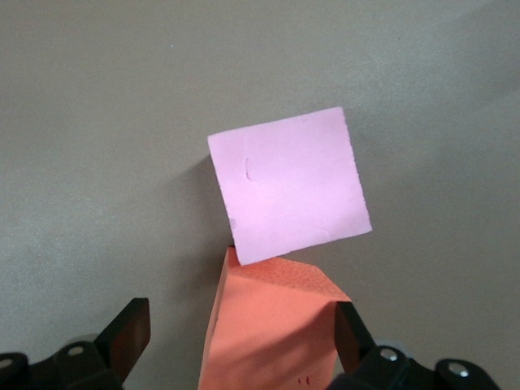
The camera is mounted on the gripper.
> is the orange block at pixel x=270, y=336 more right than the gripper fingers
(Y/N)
Y
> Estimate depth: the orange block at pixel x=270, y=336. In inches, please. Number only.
5.6
